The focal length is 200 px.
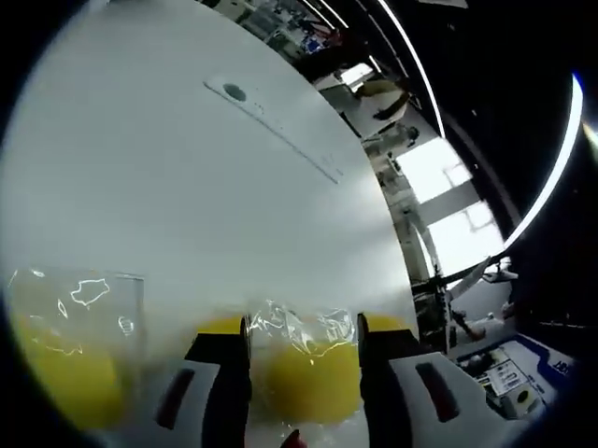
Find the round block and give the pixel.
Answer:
[304, 383]

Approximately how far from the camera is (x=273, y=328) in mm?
136

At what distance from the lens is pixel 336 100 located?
1648 mm

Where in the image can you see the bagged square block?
[56,373]

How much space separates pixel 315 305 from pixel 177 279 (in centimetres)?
13.3

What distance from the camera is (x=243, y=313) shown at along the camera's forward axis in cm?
12.3

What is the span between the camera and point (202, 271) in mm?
114

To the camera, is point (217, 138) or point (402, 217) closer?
point (217, 138)

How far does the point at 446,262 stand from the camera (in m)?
3.46

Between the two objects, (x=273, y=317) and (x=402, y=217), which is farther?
(x=402, y=217)

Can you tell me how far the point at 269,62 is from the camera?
1.380ft

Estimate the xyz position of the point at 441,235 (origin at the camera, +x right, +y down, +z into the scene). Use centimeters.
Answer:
(315.6, 26.6, 370.8)

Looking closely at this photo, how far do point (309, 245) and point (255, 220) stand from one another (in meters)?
0.07

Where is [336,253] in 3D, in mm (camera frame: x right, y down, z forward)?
(45, 39, 261)

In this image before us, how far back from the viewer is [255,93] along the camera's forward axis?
10.59 inches

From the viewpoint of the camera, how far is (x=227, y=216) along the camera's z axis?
147 mm

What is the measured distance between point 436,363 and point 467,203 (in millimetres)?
5159

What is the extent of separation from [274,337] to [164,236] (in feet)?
0.35

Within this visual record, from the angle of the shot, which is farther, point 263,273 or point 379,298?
point 379,298
